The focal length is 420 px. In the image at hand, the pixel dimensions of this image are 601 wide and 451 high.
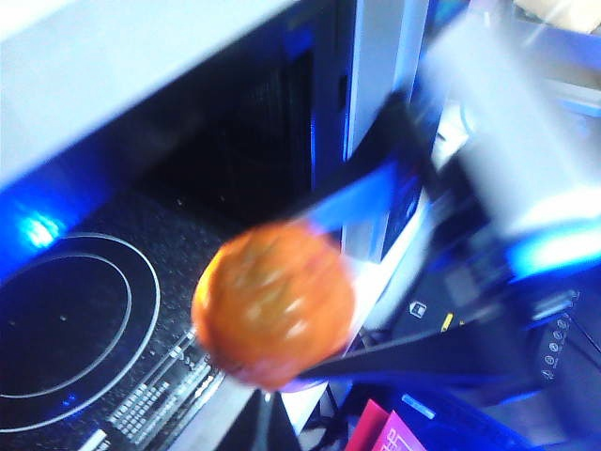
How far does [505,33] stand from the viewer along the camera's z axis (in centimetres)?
11.0

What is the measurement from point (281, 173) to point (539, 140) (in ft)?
0.66

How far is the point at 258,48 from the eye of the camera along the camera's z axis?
0.555 ft

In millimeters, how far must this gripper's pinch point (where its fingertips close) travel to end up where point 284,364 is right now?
72

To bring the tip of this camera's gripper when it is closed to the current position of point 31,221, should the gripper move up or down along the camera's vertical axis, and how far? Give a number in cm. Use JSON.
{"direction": "up", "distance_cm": 3.9}

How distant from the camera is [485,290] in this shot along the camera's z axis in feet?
0.60

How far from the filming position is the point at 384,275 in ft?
1.38

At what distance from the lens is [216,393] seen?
0.29 meters

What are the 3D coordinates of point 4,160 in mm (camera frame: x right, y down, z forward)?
(-76, -17, 107)

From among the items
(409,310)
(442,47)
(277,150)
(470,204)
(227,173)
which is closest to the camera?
(442,47)

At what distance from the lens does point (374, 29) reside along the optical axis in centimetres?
22.9

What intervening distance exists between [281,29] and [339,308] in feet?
0.38

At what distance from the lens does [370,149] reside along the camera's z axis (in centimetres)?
19.8

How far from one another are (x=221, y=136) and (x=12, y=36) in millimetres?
157

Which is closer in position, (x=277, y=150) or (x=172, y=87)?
(x=172, y=87)

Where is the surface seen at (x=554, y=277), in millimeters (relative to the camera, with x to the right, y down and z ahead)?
(97, 20, 170)

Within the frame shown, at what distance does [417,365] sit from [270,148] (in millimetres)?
169

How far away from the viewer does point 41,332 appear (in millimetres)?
311

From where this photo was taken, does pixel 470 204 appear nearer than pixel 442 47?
No

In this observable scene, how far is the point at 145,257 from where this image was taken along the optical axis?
0.35m

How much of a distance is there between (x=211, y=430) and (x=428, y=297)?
0.47 meters

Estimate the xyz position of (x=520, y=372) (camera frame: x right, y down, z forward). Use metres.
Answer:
(0.072, 0.049, 0.145)

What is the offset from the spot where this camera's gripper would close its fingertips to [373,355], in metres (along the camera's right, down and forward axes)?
(0.034, 0.012, 0.071)

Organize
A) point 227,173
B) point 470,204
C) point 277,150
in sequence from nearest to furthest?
point 470,204 → point 277,150 → point 227,173

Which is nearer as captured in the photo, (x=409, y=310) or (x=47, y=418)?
(x=47, y=418)

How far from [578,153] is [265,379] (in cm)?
13.0

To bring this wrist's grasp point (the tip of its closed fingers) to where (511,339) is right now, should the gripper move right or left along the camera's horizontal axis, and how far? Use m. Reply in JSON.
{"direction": "right", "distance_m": 0.080}
